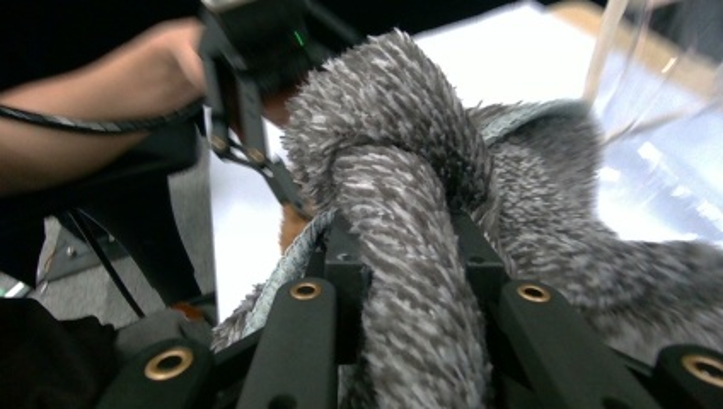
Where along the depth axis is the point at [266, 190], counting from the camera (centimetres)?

around 37.9 cm

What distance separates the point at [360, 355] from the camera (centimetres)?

around 7.1 cm

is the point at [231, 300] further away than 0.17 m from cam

yes

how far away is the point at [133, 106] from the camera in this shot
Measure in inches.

around 12.3 in

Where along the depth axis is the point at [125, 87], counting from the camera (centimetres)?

around 30.3 cm

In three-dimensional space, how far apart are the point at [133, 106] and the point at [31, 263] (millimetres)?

around 1063 mm

